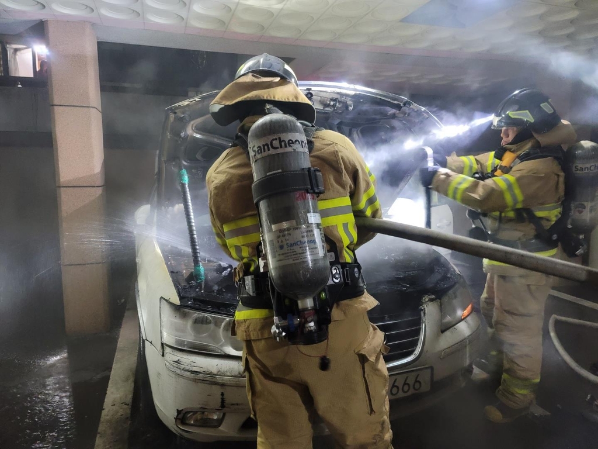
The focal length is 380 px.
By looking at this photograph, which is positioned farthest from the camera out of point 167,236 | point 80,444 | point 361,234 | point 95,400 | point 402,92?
point 402,92

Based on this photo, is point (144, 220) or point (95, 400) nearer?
point (95, 400)

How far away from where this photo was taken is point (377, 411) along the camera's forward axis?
1.48 m

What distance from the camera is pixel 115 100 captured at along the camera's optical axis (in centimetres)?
631

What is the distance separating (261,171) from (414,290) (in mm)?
1480

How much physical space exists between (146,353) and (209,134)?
5.20 ft

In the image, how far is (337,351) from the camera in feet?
4.66

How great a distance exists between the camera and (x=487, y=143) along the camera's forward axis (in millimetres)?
6867

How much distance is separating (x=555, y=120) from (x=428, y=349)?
5.55 ft

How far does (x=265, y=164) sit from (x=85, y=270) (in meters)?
3.39

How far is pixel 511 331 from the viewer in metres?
2.52

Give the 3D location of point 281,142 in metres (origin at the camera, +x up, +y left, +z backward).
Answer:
(0.27, 0.06, -1.25)

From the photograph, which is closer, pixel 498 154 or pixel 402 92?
pixel 498 154

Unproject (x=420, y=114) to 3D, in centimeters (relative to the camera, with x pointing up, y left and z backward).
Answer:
(80, -89, -281)

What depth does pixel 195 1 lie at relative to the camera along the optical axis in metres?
3.39

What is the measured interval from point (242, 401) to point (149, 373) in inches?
26.5

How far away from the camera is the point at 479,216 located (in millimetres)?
2814

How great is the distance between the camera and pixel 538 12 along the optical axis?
149 inches

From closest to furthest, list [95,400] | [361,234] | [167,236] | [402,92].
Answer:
[361,234] < [95,400] < [167,236] < [402,92]

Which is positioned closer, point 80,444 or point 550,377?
point 80,444

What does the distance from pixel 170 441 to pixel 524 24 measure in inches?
197

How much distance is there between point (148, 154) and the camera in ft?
21.2

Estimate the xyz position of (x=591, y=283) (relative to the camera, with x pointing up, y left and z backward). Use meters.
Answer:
(-0.19, -0.96, -1.26)
